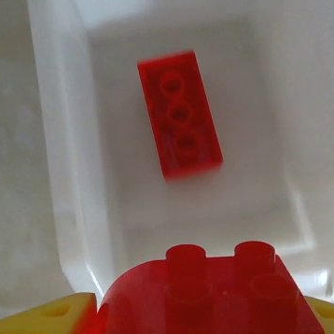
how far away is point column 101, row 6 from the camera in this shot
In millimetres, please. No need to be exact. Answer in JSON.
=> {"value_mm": 199}
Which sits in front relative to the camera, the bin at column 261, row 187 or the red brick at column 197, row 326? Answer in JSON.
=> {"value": "red brick"}
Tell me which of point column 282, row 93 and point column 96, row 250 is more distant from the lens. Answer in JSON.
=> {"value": "point column 282, row 93"}
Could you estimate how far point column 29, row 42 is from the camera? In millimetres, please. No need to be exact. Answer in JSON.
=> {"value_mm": 233}
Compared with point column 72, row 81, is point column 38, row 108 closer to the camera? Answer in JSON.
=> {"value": false}
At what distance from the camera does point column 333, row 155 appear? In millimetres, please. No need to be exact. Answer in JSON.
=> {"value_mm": 149}
